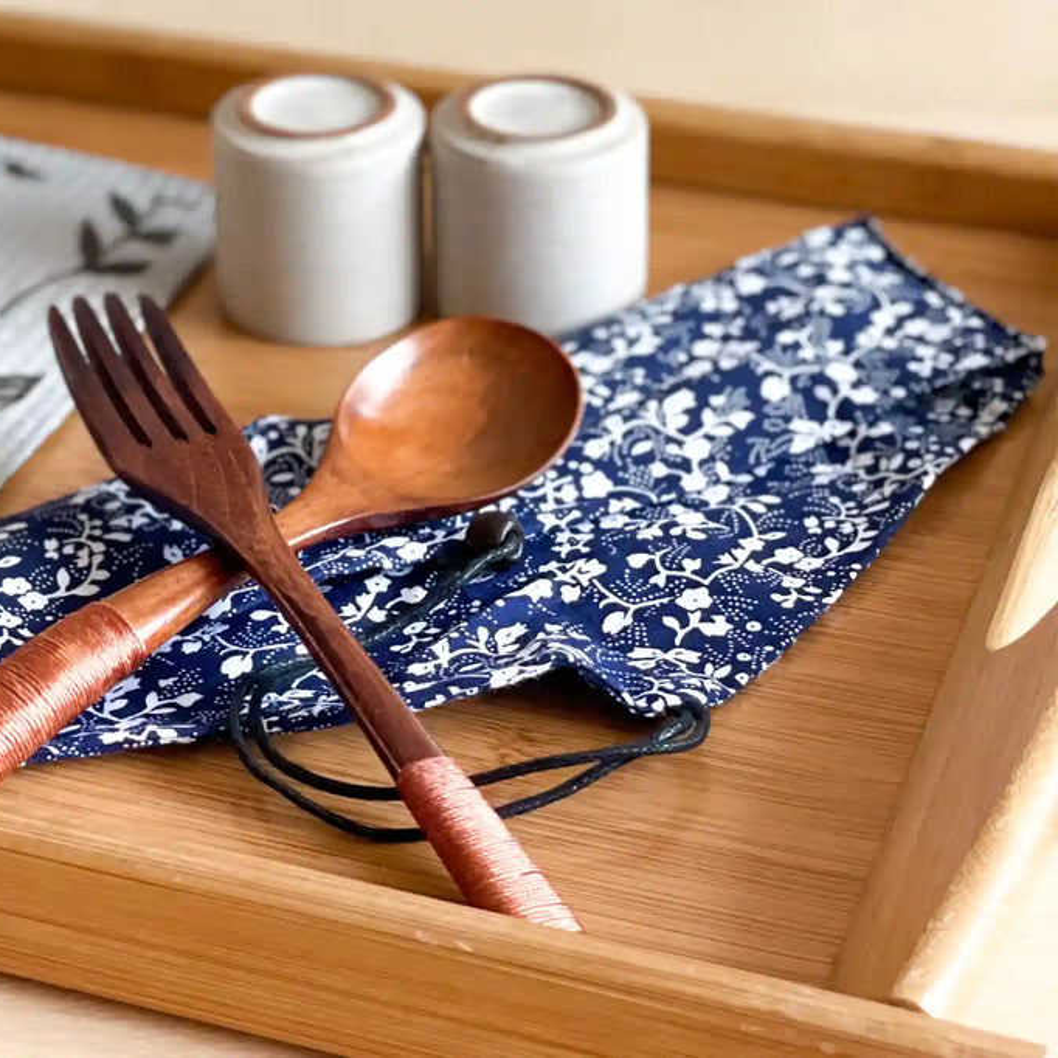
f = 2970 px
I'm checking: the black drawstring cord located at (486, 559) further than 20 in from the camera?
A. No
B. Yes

B

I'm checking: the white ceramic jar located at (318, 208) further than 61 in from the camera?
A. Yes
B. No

B

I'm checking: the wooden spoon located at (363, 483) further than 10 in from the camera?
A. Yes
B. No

A

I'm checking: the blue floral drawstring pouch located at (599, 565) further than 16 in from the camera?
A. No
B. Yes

B

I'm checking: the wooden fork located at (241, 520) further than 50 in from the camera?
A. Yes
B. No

B

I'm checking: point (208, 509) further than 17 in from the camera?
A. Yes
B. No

A

